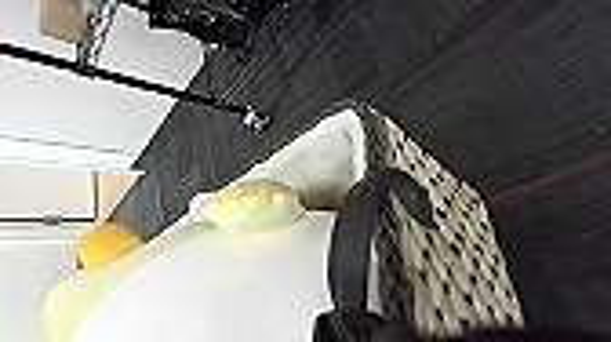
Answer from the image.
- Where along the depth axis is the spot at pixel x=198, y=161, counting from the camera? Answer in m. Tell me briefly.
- It's roughly 1.58 m from the lens.
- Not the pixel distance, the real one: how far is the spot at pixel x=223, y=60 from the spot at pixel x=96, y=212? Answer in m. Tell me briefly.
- About 2.28 m, straight-line.
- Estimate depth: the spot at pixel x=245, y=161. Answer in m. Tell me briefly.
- The spot at pixel x=245, y=161 sits about 1.28 m away.
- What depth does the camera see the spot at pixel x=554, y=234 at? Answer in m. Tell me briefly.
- I'd say 0.55 m.
